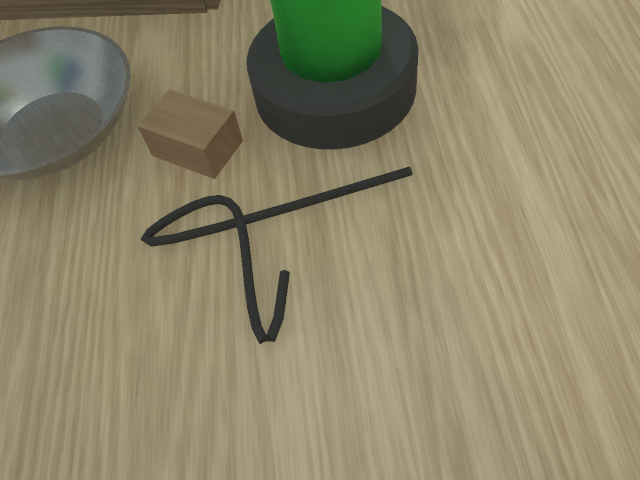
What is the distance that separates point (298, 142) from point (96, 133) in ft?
0.36

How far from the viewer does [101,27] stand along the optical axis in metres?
0.43

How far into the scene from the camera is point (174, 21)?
0.43 m

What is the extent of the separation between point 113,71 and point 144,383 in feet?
0.65

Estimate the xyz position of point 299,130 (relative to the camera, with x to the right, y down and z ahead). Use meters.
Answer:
(-0.011, -0.061, 0.337)

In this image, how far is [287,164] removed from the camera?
0.35m

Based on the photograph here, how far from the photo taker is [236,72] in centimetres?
39.2

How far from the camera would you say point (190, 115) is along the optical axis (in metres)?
0.34

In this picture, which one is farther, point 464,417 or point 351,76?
point 351,76

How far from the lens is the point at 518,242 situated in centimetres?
30.5

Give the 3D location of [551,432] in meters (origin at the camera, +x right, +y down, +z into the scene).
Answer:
(0.097, 0.080, 0.254)

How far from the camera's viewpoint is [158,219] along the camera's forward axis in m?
0.33

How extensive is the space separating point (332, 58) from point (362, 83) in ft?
0.07

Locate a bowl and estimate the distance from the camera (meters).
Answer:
(57,98), 0.388 meters

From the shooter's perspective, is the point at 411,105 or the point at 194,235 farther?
the point at 411,105

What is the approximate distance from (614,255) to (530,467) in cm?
11.4

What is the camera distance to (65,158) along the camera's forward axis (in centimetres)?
32.3

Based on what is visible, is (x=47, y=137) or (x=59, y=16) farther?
(x=59, y=16)
